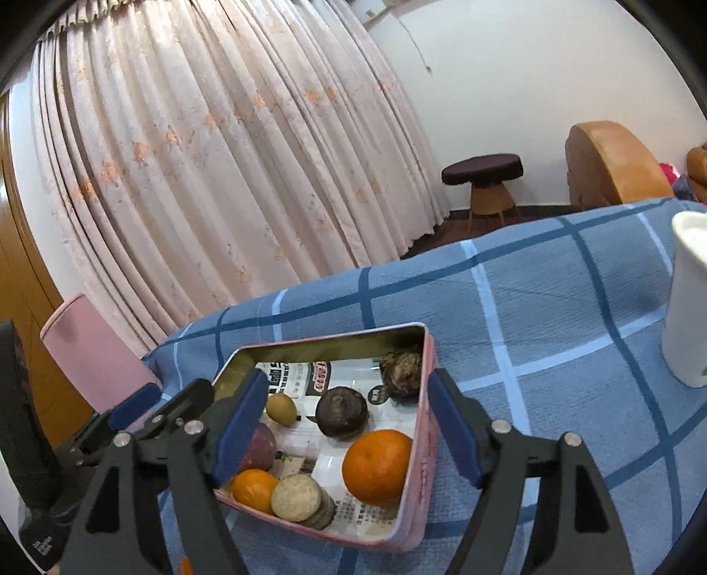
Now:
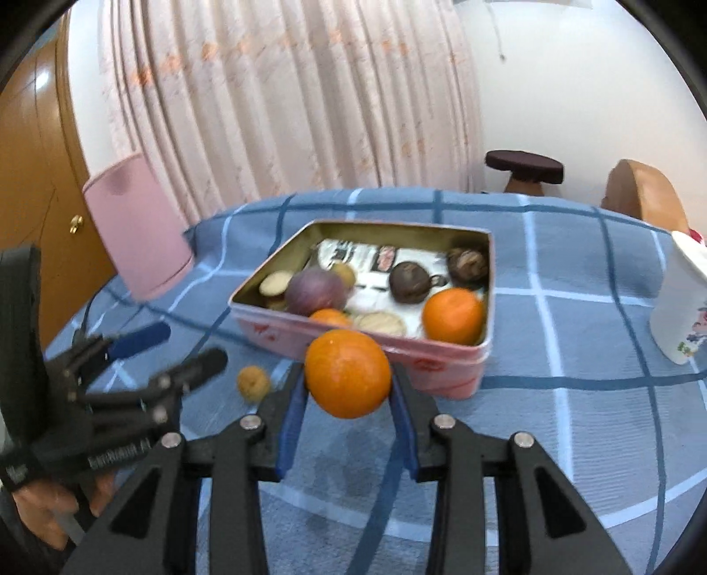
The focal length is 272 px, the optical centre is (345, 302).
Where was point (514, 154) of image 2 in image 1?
[468, 163]
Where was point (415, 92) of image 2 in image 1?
[354, 134]
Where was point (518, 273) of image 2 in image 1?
[480, 352]
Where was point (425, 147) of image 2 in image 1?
[380, 186]
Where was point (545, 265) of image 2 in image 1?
[513, 329]
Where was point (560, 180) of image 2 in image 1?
[521, 172]
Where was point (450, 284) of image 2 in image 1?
[389, 402]
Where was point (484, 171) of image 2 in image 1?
[445, 190]
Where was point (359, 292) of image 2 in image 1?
[297, 426]
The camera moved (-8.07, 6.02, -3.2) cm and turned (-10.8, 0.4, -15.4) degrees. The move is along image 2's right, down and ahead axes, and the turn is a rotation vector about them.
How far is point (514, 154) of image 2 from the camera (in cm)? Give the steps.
Same point in image 1: (468, 163)
Lens distortion: too large to triangulate
Depth: about 150.4 cm
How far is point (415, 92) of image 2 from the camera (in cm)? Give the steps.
Same point in image 1: (354, 134)
Lens distortion: too large to triangulate
Depth: about 131.3 cm
